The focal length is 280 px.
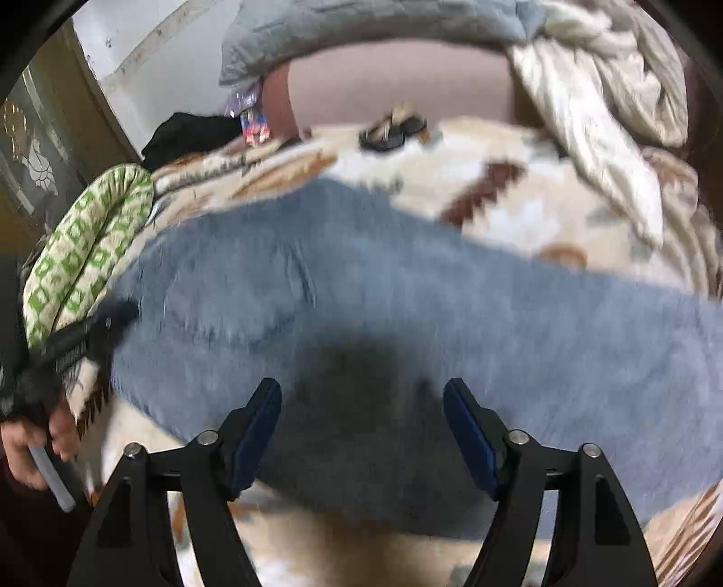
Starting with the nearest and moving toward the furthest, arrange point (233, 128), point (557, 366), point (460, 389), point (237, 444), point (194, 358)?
1. point (237, 444)
2. point (460, 389)
3. point (557, 366)
4. point (194, 358)
5. point (233, 128)

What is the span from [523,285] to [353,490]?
0.17 metres

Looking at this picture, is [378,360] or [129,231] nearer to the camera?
[378,360]

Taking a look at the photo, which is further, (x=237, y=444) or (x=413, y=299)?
(x=413, y=299)

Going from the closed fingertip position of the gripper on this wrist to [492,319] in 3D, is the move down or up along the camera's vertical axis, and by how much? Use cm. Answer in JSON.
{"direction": "up", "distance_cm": 3.0}

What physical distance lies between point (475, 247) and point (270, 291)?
0.531ft

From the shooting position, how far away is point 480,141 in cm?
31.2

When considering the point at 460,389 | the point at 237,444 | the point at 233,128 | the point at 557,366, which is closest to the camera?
the point at 237,444

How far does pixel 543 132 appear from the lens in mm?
283

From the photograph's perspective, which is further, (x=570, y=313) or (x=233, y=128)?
(x=233, y=128)

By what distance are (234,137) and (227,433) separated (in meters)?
0.66

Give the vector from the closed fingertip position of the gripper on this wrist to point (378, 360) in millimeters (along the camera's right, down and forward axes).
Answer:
(10, -6, 35)

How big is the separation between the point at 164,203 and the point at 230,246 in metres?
0.38

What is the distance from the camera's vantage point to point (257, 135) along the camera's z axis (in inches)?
19.63

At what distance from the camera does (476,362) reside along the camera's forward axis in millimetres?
153

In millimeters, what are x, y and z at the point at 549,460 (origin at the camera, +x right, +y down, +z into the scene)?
(58, 46, 61)

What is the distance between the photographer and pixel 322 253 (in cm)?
21.3

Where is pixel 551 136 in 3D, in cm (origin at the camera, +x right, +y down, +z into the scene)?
(27.2, -24.6, 26.4)

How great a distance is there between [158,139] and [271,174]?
554 millimetres

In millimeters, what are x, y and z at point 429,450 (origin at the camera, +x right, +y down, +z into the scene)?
(38, 77, 133)

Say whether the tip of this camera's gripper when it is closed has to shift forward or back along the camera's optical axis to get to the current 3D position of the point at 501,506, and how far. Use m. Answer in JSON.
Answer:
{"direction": "back", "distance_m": 0.080}

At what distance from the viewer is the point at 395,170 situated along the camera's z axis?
12.03 inches

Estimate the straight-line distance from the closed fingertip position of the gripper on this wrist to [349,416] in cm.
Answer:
3.3

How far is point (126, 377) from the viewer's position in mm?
180

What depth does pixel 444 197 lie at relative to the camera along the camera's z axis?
262mm

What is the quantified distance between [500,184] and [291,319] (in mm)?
256

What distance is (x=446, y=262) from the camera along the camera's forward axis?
0.19 m
